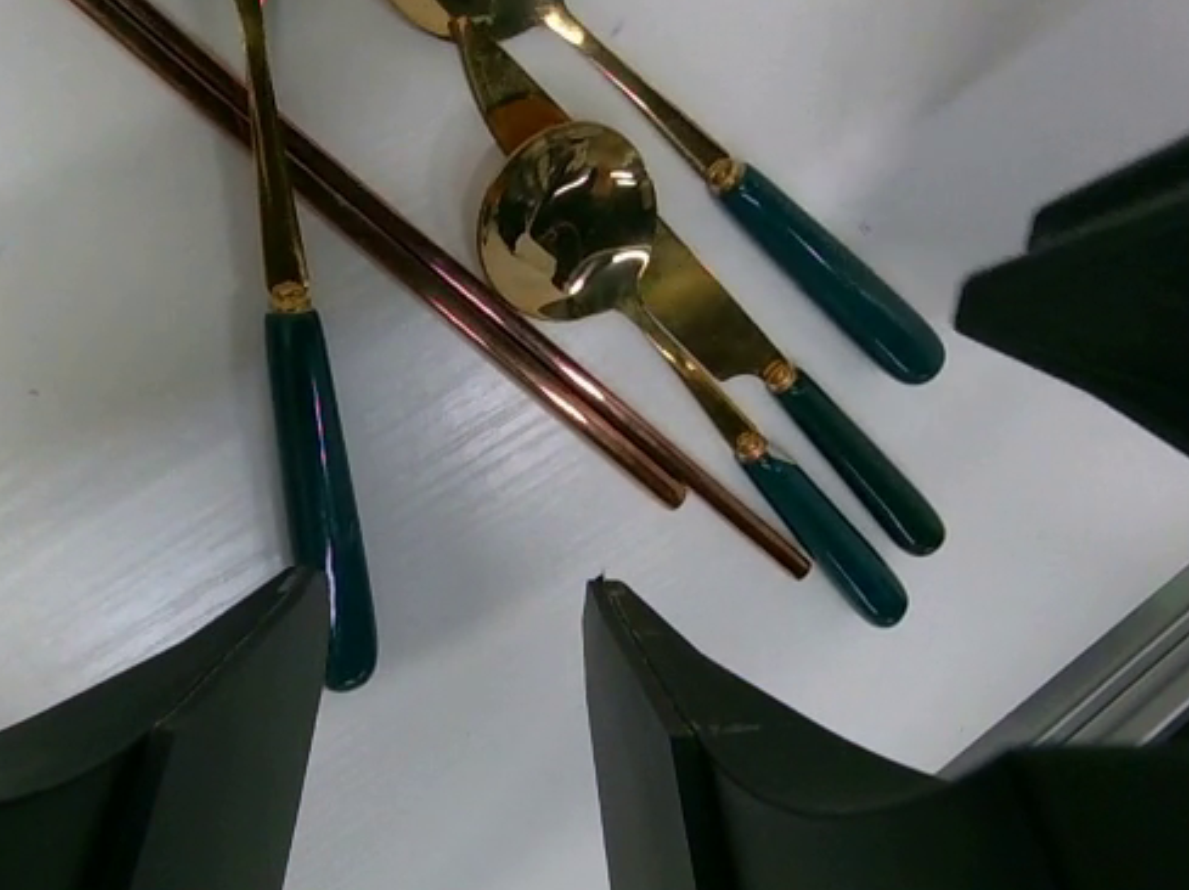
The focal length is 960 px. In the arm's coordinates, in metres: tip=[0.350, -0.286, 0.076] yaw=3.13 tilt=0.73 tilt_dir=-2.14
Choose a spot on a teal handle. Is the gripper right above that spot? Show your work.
Teal handle: pixel (305, 419)
Spot straight below the gripper: (348, 505)
Gap right in the image ≈ -0.008 m
Gap up in the image ≈ 0.018 m
Image right, in the arm's axes = (cos(yaw), sin(yaw)) = (cos(3.13), sin(3.13)) = (-1.000, 0.012)
Image up, in the arm's axes = (-sin(yaw), cos(yaw)) = (-0.012, -1.000)
Move = gap right · image right + gap up · image up = -0.008 · (-1.000, 0.012) + 0.018 · (-0.012, -1.000) = (0.008, -0.018) m
Target = tip + move = (0.350, -0.286) + (0.008, -0.018) = (0.358, -0.304) m
Distance to move = √(0.008² + (-0.018)²) = 0.01970 m
Lined up (within 0.02 m)? 0.01970 < 0.02, so yes
